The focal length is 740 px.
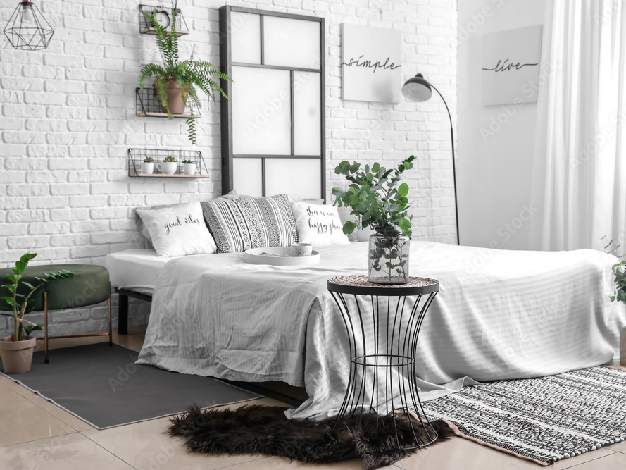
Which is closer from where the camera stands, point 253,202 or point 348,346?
point 348,346

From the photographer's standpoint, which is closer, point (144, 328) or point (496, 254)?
point (496, 254)

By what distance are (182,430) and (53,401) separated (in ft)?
2.46

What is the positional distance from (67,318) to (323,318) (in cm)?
220

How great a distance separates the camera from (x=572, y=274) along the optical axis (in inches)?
142

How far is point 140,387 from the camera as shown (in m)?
3.28

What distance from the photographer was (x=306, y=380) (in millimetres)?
2829

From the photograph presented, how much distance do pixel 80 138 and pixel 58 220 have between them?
0.50 m

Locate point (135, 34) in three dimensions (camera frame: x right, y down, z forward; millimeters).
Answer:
(-1087, -1225, 4577)

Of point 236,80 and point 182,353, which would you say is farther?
point 236,80

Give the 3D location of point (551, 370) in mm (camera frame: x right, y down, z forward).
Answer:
(1100, 625, 3415)

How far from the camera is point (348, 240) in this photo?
200 inches

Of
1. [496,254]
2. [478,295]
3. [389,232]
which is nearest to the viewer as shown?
[389,232]

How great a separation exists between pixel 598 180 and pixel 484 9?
5.69 ft

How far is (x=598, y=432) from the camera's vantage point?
2598 millimetres

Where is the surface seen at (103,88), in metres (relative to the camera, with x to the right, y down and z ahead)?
(-1.26, -0.88, 4.48)

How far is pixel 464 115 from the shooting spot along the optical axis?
19.8 feet

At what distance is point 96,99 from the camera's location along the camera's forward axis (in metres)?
4.46

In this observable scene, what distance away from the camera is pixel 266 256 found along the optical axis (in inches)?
146

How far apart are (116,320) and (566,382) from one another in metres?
2.74

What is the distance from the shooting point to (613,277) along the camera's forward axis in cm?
381

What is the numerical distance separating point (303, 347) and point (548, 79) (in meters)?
3.36

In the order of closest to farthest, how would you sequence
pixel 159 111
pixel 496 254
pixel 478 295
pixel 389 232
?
pixel 389 232 → pixel 478 295 → pixel 496 254 → pixel 159 111
